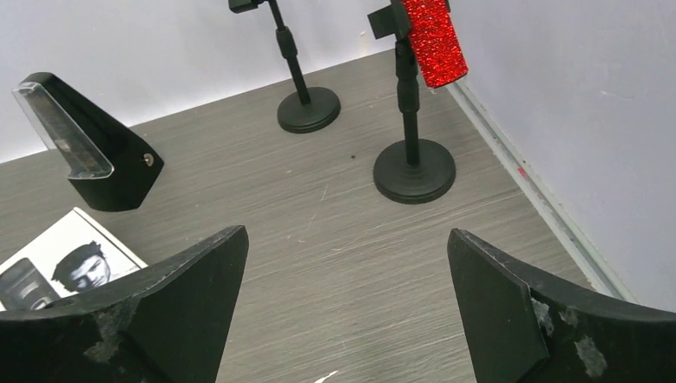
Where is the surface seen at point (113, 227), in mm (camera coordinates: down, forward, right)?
(53, 549, -325)

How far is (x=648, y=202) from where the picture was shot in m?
0.32

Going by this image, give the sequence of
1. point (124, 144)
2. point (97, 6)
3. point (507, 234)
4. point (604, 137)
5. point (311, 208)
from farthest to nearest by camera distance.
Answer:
point (97, 6) → point (124, 144) → point (311, 208) → point (507, 234) → point (604, 137)

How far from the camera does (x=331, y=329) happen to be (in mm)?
390

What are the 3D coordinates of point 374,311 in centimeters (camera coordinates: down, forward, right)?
(12.6, 39.3, 3.9)

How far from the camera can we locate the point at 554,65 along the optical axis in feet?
1.30

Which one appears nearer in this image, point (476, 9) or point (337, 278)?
point (337, 278)

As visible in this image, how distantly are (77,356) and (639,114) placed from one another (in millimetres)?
392

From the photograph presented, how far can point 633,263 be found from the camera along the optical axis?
1.144 ft

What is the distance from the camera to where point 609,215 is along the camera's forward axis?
0.37 meters

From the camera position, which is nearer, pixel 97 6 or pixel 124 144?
pixel 124 144

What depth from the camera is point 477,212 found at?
44.7 cm

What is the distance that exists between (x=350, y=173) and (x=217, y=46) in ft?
1.23

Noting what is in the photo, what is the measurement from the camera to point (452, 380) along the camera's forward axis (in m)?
0.34

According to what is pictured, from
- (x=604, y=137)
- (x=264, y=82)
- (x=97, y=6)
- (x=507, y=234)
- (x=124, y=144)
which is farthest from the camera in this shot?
(x=264, y=82)

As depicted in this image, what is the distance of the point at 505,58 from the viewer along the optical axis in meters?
0.49

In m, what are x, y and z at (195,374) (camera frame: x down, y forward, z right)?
(0.053, 0.108, -0.041)

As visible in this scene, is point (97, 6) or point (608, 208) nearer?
point (608, 208)

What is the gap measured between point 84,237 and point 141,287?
0.45 metres

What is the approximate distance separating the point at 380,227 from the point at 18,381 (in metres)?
0.42

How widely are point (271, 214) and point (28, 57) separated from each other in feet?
1.72

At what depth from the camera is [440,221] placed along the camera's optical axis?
17.67 inches

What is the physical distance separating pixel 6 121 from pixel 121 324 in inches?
34.40
